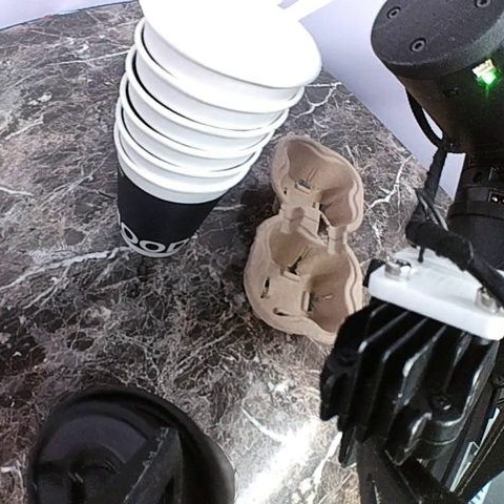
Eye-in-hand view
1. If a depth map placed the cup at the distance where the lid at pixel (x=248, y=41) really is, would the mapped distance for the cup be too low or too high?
too low
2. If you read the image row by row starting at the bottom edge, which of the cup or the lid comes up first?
the cup
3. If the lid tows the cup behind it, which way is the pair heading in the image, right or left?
right
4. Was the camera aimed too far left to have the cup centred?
no
